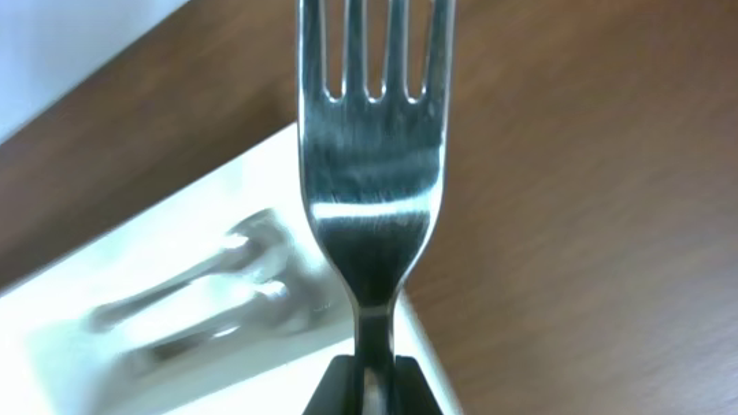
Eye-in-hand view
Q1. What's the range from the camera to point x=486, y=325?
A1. 10.5 in

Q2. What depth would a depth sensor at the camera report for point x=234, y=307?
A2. 11.9 in

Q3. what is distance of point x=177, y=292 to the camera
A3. 12.3 in

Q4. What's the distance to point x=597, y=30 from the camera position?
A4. 9.4 in

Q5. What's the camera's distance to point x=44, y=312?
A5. 12.2 in

